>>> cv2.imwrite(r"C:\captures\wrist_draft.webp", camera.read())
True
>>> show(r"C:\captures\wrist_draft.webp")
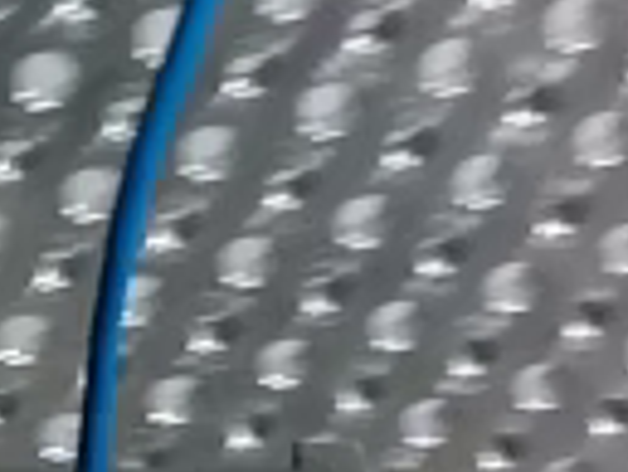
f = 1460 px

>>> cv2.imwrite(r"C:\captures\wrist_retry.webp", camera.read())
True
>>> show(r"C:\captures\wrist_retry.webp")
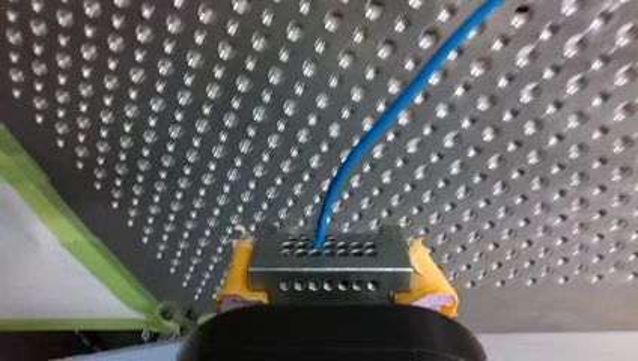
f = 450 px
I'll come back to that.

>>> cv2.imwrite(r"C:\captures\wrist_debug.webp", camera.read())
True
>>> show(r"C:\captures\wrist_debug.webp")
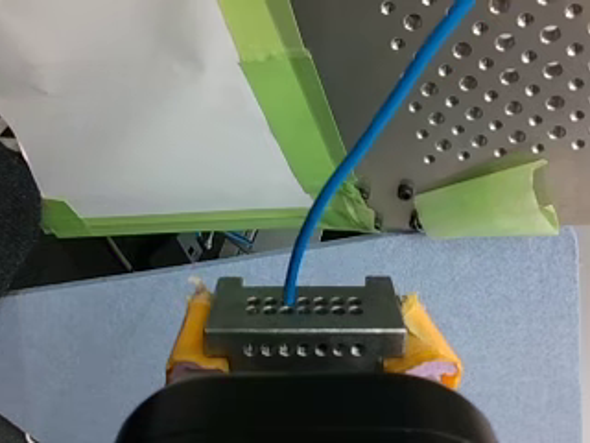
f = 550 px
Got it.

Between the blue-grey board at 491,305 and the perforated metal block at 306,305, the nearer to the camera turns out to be the perforated metal block.
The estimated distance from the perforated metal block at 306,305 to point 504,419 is 48.0 cm.
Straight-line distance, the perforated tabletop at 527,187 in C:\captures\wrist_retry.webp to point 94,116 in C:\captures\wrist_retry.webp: 26.6 cm.
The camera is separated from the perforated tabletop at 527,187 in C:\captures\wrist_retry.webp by 25.8 cm.
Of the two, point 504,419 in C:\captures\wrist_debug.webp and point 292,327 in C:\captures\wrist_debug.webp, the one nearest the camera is point 292,327 in C:\captures\wrist_debug.webp.
